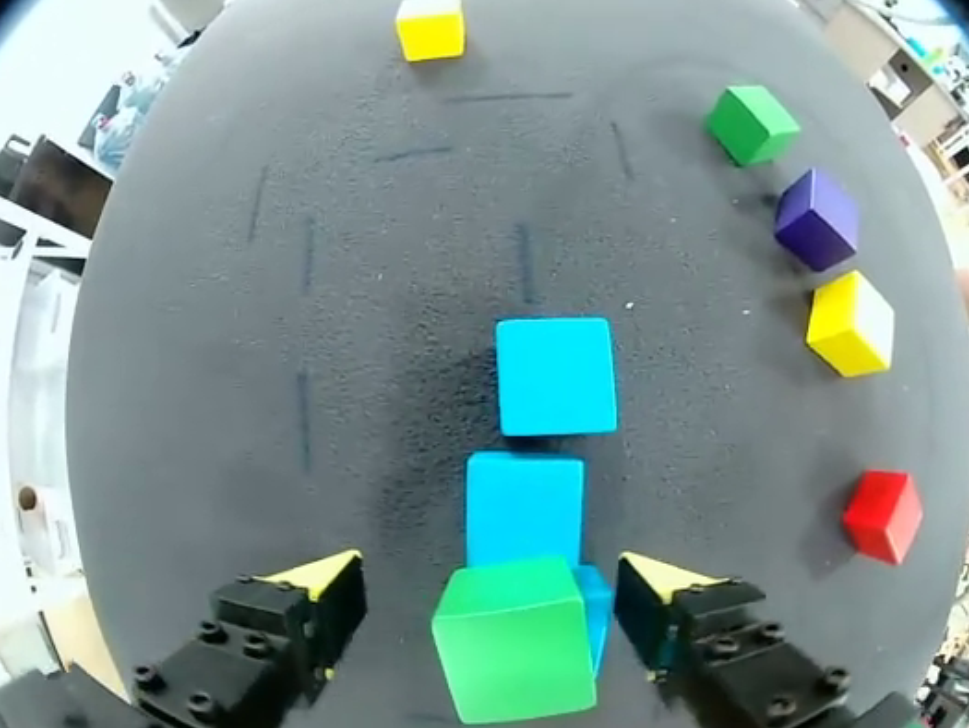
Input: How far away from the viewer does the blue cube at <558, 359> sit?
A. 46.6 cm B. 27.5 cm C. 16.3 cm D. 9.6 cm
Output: D
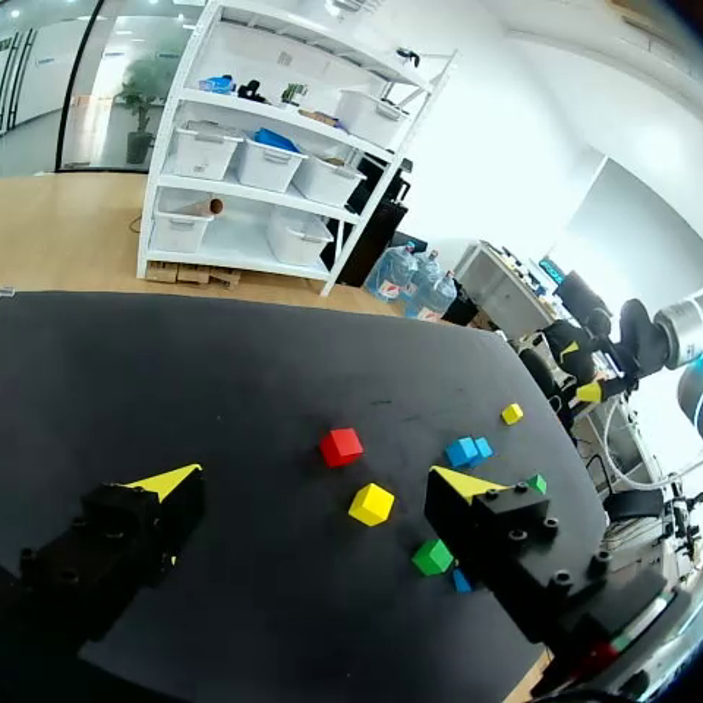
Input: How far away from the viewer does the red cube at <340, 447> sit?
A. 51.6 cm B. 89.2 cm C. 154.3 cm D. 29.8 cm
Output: D
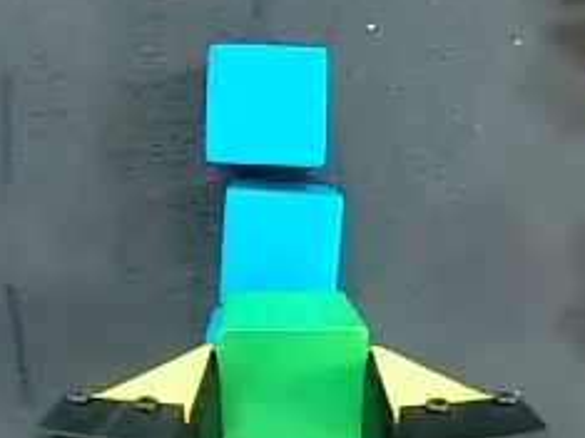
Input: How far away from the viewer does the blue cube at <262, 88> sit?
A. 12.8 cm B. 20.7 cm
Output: A
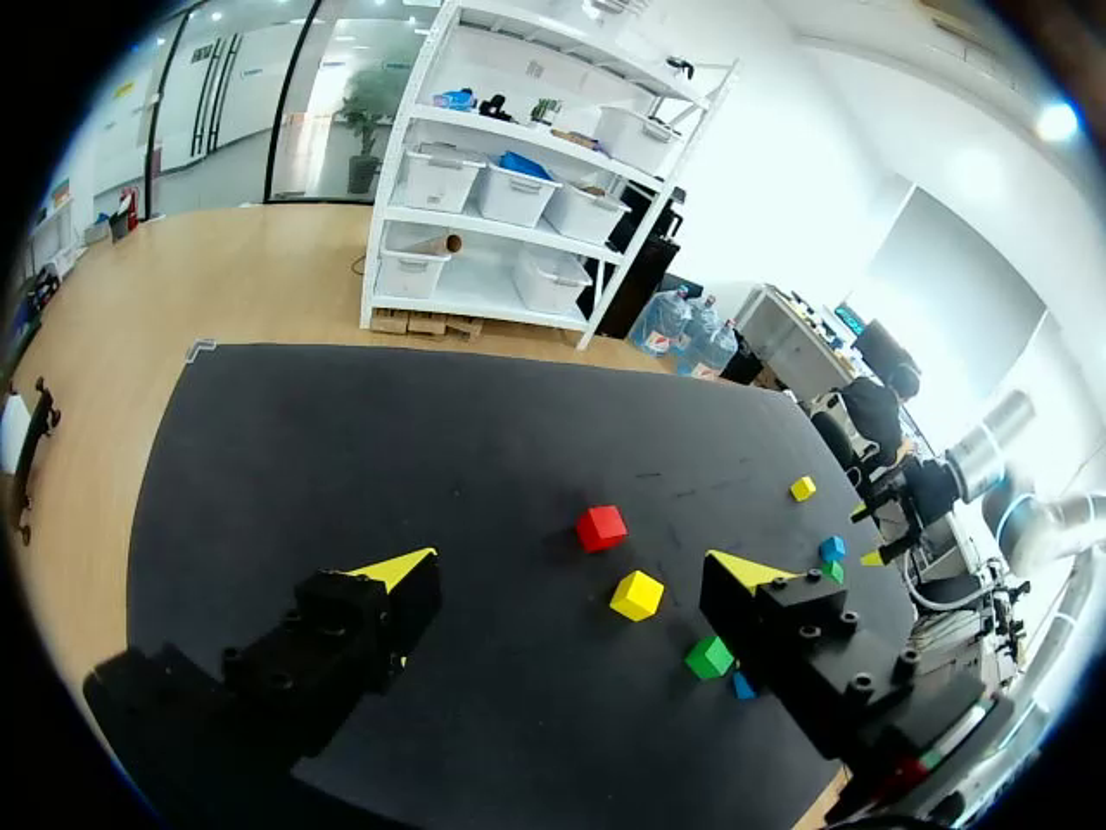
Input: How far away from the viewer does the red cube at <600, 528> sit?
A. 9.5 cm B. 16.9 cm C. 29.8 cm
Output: C
